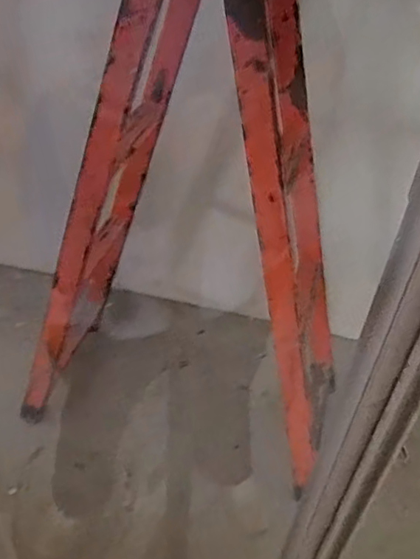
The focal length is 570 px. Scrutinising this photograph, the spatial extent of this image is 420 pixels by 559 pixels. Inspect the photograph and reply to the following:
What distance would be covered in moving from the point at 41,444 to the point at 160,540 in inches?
17.53

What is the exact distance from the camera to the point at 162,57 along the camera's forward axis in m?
1.227

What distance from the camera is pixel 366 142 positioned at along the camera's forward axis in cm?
181.1

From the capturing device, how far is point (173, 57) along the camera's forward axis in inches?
49.25

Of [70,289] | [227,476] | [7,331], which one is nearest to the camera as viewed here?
[70,289]

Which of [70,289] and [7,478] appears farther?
[7,478]

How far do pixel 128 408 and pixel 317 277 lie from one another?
2.270 feet

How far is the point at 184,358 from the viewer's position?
6.235ft

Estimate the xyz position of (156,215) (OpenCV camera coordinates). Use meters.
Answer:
(-0.181, -0.217, 1.934)

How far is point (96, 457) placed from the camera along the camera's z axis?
1602 mm

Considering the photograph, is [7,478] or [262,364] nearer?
[7,478]

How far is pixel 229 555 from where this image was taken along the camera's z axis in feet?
4.638

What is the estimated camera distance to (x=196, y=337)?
1.973 meters

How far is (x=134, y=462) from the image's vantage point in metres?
1.592

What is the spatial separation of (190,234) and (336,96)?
0.676 m

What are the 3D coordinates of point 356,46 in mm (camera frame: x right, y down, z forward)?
(422, -672, 1637)

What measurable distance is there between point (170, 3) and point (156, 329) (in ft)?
3.981

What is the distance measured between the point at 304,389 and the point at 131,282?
954 mm

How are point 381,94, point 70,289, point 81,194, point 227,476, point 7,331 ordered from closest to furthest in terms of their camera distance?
point 81,194 < point 70,289 < point 227,476 < point 381,94 < point 7,331

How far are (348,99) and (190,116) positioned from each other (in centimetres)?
50.3

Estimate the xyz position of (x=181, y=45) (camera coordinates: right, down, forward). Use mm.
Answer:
(-64, -519, 1250)

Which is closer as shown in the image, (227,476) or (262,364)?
(227,476)

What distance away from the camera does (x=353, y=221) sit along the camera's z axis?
6.421 feet
